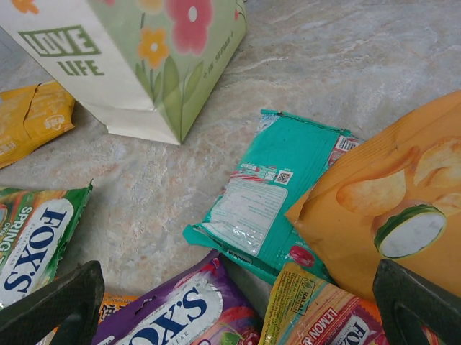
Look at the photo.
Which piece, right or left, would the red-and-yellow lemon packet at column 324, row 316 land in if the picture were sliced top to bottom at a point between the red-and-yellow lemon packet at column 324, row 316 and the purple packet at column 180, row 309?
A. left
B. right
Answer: B. right
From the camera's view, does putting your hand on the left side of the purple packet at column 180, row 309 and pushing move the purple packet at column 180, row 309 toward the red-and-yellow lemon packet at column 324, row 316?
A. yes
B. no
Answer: A. yes
